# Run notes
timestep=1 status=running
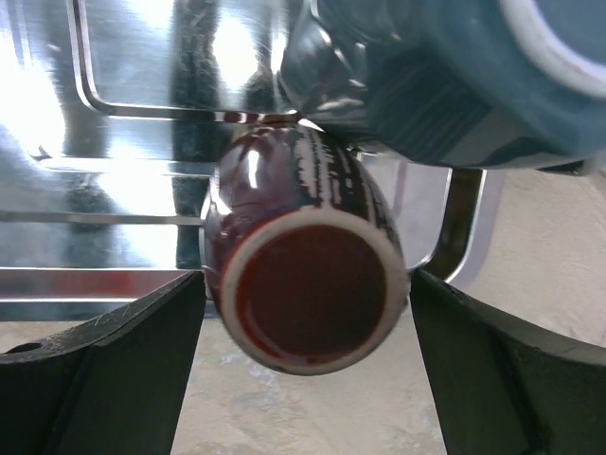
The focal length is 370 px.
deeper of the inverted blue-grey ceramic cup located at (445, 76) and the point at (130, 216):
the point at (130, 216)
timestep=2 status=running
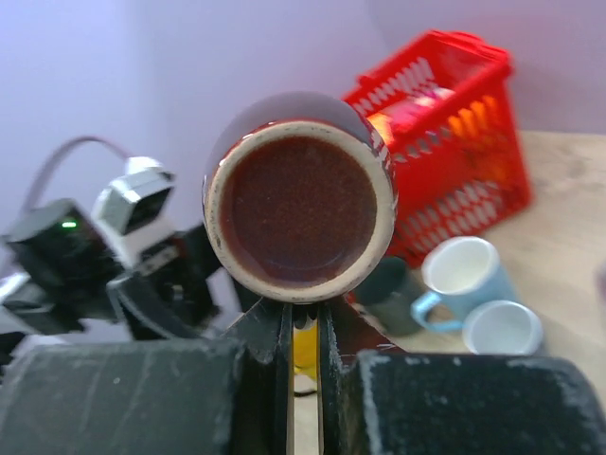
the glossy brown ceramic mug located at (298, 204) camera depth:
8.7 cm
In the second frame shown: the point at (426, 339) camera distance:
51.0 cm
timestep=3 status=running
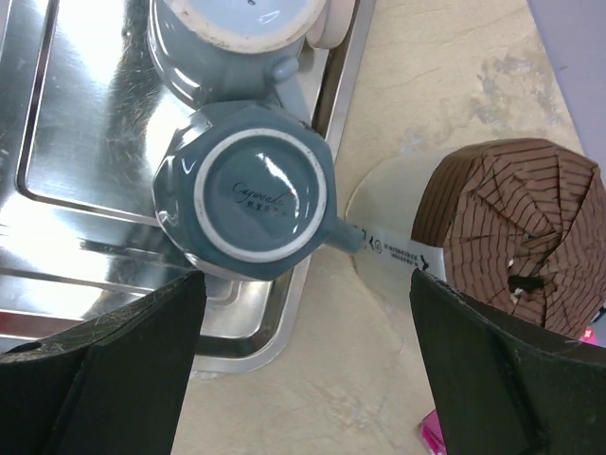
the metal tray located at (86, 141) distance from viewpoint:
20.8 cm
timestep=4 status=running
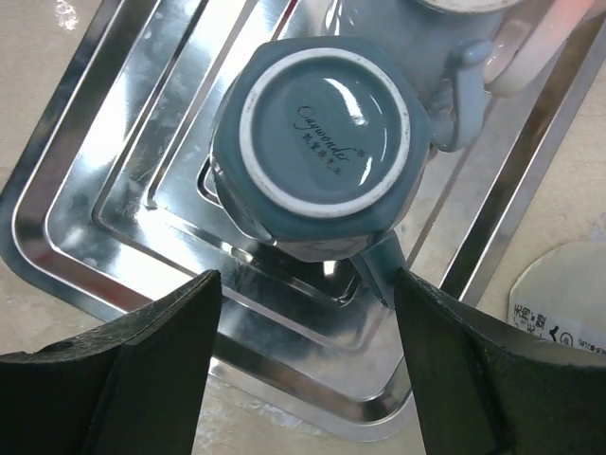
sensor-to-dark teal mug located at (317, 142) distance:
10.8 cm
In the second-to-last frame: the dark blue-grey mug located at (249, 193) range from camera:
13.1 cm
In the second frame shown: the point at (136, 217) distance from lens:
27.3 cm
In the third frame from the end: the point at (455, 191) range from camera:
52.8 cm
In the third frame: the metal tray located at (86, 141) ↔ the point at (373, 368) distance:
24.9 cm
